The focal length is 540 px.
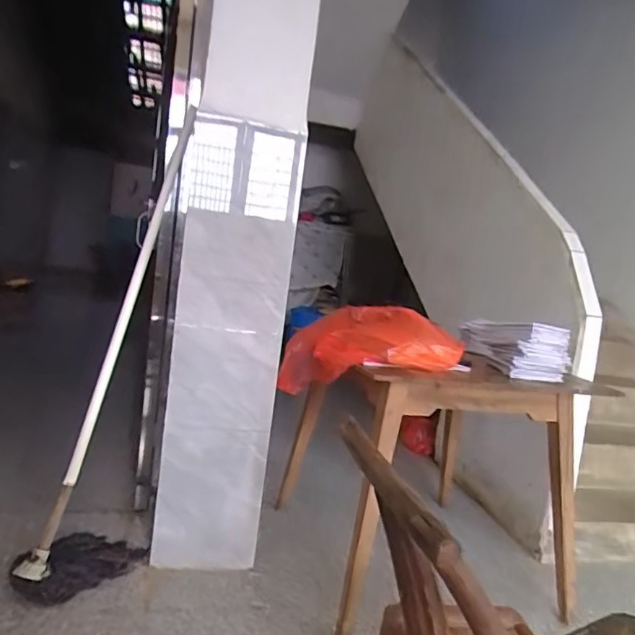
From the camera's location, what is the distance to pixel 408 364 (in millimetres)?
1209

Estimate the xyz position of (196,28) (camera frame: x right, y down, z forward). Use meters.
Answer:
(-0.303, -0.725, 1.348)

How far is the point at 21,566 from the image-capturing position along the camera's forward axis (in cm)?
120.4

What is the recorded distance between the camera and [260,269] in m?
1.337

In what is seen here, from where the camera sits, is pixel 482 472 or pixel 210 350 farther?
pixel 482 472

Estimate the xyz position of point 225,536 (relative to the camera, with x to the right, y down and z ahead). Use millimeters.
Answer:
(-242, 576, 1413)

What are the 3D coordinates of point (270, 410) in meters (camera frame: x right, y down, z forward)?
(-0.124, 0.243, 1.406)

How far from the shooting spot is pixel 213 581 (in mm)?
1363

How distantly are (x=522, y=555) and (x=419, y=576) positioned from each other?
1.163 meters

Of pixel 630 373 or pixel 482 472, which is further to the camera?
pixel 630 373

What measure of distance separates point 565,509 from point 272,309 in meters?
0.917

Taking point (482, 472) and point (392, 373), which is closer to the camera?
point (392, 373)

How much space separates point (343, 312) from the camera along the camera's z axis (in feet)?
4.674

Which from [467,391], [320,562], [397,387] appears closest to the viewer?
[397,387]

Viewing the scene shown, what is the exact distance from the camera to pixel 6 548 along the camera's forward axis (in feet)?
4.583

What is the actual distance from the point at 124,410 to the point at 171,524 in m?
0.610

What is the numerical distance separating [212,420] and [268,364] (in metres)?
0.203

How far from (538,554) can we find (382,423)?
920mm

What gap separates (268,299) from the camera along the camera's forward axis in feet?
4.346

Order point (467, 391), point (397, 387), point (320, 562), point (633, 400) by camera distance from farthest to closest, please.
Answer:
point (633, 400), point (320, 562), point (467, 391), point (397, 387)

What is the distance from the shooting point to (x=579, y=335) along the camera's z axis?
65.50 inches

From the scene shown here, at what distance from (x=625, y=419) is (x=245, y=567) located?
5.904 feet

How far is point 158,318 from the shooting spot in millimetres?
1536
